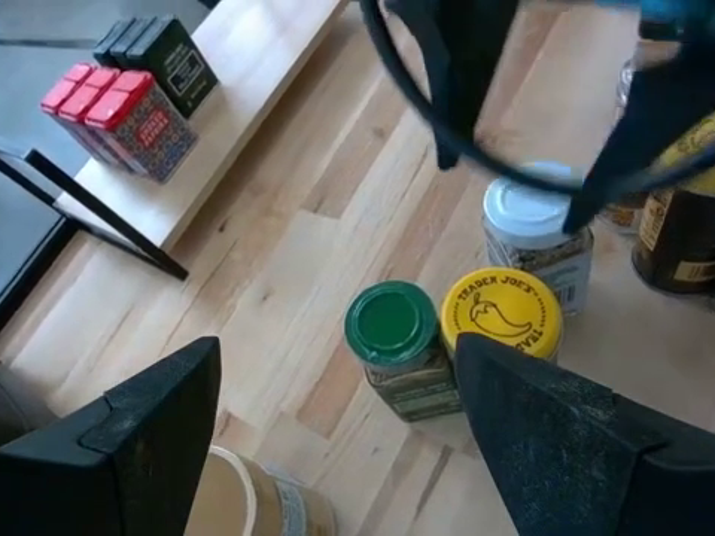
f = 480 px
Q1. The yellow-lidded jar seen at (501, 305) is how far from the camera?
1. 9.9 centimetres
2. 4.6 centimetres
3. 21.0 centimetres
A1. 3

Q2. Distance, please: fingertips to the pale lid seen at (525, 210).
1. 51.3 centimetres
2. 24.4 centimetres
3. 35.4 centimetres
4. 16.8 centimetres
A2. 4

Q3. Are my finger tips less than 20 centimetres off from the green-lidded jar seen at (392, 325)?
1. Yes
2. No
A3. 1

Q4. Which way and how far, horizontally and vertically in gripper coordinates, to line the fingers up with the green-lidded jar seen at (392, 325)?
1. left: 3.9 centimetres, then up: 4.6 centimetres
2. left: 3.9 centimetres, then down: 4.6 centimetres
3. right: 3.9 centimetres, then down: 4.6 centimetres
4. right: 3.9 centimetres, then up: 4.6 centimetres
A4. 3

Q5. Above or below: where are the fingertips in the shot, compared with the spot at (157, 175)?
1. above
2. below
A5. 2

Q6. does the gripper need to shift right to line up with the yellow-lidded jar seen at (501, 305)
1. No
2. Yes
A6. 2

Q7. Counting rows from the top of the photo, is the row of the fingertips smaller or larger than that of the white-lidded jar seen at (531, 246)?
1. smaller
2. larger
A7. 2

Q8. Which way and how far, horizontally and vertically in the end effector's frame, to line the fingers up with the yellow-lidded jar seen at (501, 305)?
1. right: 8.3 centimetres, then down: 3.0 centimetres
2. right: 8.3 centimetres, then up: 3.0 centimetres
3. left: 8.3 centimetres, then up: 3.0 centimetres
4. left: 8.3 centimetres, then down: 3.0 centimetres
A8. 1

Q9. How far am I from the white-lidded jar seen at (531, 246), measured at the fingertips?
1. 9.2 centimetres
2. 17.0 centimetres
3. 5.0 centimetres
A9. 2

